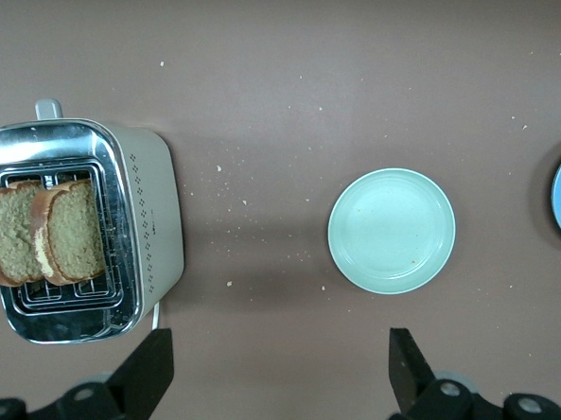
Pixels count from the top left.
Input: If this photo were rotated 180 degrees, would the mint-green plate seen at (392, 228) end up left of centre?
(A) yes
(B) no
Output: A
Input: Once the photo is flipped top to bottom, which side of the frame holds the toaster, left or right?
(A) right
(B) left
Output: B
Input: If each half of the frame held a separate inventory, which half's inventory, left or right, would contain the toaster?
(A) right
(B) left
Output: B
